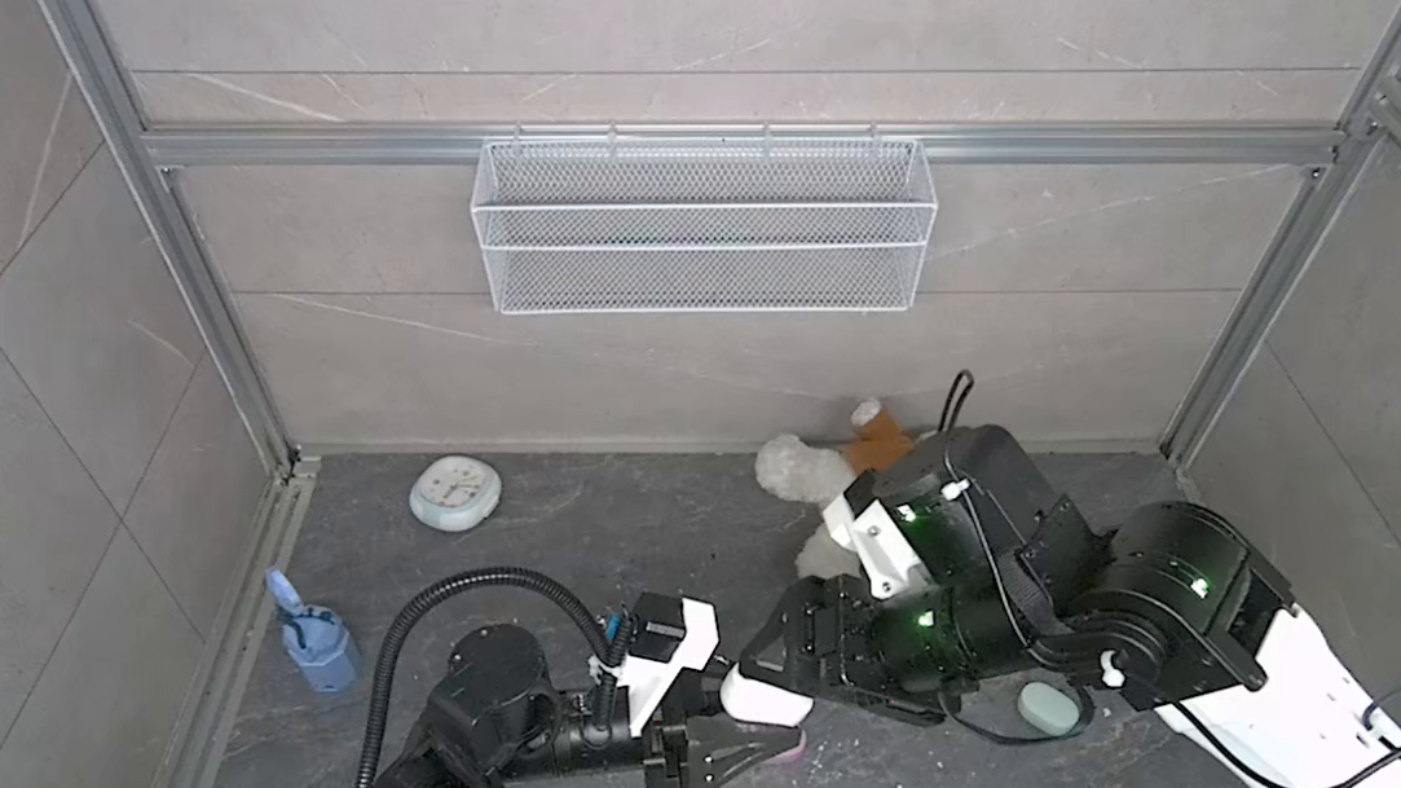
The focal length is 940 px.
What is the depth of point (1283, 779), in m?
0.413
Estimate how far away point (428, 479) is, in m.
1.165
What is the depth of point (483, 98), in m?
0.915
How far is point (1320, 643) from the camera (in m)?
0.412
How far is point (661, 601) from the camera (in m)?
0.563
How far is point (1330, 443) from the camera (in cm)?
100.4
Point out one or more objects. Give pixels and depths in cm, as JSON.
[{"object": "white wire mesh basket", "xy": [555, 242], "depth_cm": 95.6}]
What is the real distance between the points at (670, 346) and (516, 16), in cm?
40.7
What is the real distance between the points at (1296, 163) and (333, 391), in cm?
111.7
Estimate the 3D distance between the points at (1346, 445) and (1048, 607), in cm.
77.9
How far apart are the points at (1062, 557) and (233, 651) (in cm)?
94.2
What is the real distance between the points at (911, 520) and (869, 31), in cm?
61.7
